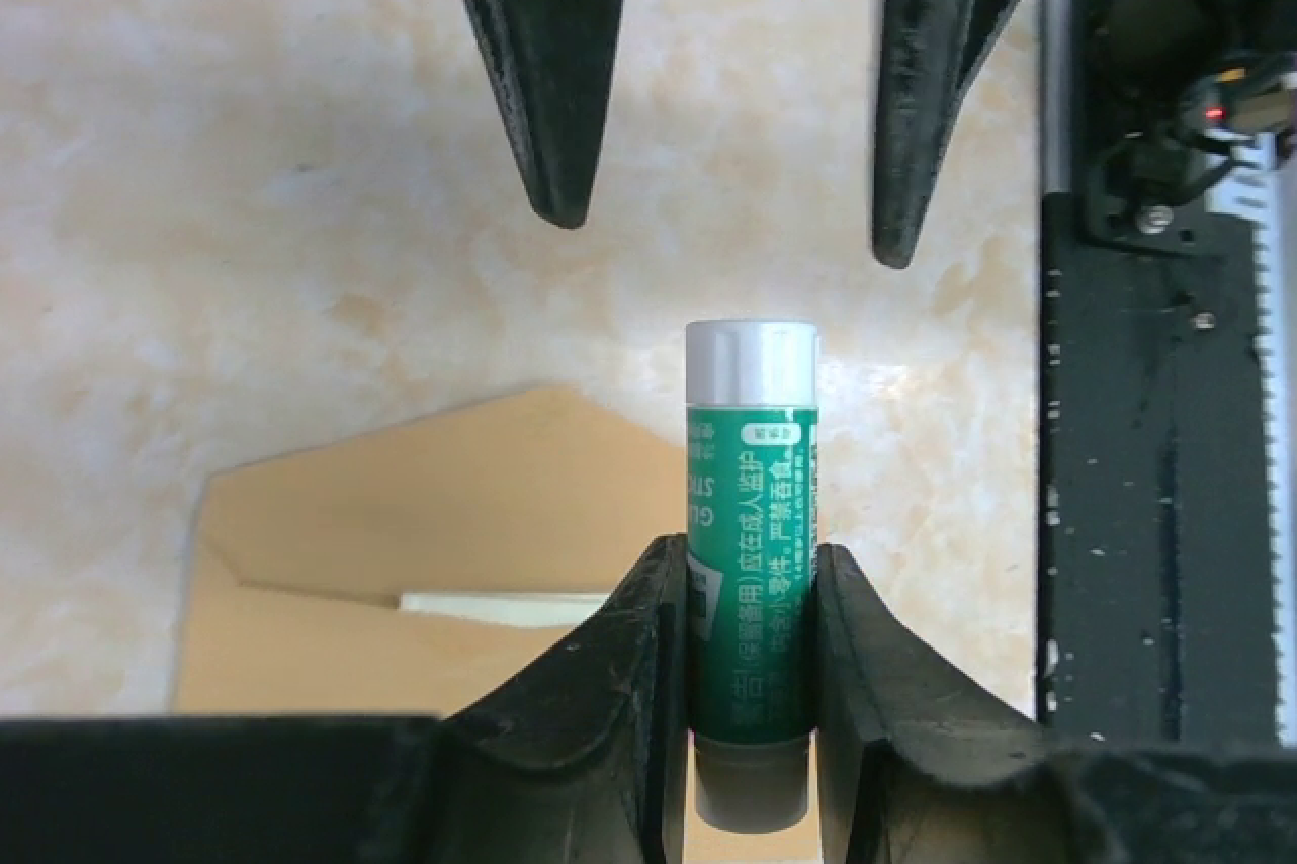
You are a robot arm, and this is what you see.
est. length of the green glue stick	2.9 inches
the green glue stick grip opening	0.7 inches
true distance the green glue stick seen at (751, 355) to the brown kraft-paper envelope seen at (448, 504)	8.7 inches
